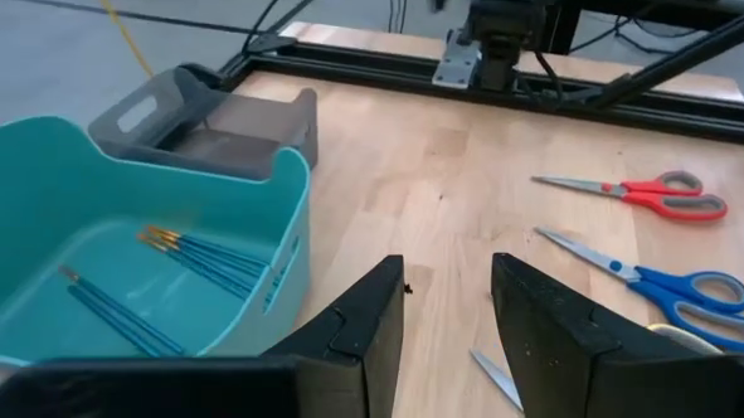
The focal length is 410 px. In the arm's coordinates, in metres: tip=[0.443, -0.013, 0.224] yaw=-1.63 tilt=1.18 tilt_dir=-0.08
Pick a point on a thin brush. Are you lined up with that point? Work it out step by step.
Thin brush: at (82, 283)
Going straight down, the gripper lands: below the image
Gap right in the image ≈ -0.290 m
Gap up in the image ≈ 0.146 m
Image right, in the arm's axes = (cos(yaw), sin(yaw)) = (cos(-1.63), sin(-1.63)) = (-0.059, -0.998)
Image up, in the arm's axes = (-sin(yaw), cos(yaw)) = (0.998, -0.059)
Move = gap right * image right + gap up * image up = -0.290 * (-0.059, -0.998) + 0.146 * (0.998, -0.059) = (0.163, 0.281) m
New position = tip + move = (0.443, -0.013) + (0.163, 0.281) = (0.606, 0.268) m
Length of the move = sqrt(0.163^2 + 0.281^2) = 0.325 m
Lined up (within 0.02 m)? 0.325 >= 0.02, so no
